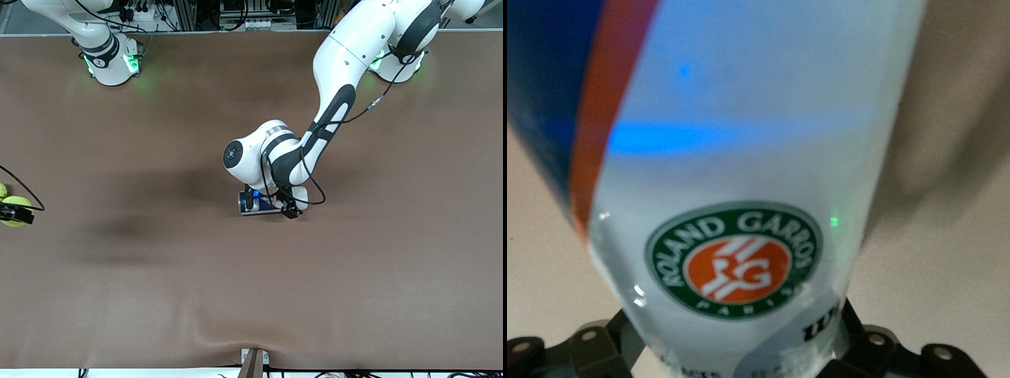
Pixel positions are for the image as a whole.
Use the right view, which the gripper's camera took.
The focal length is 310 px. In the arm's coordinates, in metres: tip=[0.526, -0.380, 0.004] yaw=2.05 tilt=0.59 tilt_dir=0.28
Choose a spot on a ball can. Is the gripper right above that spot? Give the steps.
Ball can: pixel (742, 173)
Going straight down, the gripper lands at: (746, 282)
Gap right in the picture ≈ 0.010 m
Gap up in the picture ≈ 0.104 m
Picture right, in the arm's axes = (cos(yaw), sin(yaw)) = (cos(2.05), sin(2.05)) = (-0.461, 0.887)
Picture up, in the arm's axes = (-sin(yaw), cos(yaw)) = (-0.887, -0.461)
Move = gap right × picture right + gap up × picture up = 0.010 × (-0.461, 0.887) + 0.104 × (-0.887, -0.461) = (-0.097, -0.039) m
Target = tip + move = (0.526, -0.380) + (-0.097, -0.039) = (0.429, -0.419) m
Length of the move = √((-0.097)² + (-0.039)²) = 0.105 m
Lined up (within 0.02 m)? 0.105 ≥ 0.02, so no
